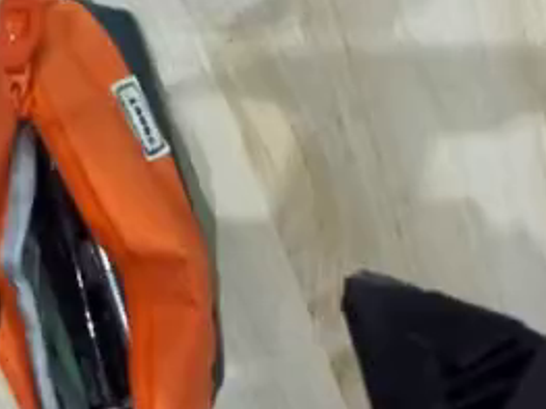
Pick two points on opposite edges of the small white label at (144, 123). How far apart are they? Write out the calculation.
Actual size: about 3.8 cm
Endpoints: (122, 79), (161, 157)
Apparent size = sqrt((161 - 122)^2 + (157 - 79)^2) = 87 px
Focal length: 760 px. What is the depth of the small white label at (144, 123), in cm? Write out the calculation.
Distance = focal length * actual size / apparent size = 760 * 3.8 / 87 = 33.2 cm
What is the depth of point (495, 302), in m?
0.385
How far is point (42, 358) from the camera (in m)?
0.327
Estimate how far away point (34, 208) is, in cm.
30.6
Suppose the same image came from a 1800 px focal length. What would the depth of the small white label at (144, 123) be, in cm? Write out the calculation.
Distance = focal length * actual size / apparent size = 1800 * 3.8 / 87 = 78.6 cm
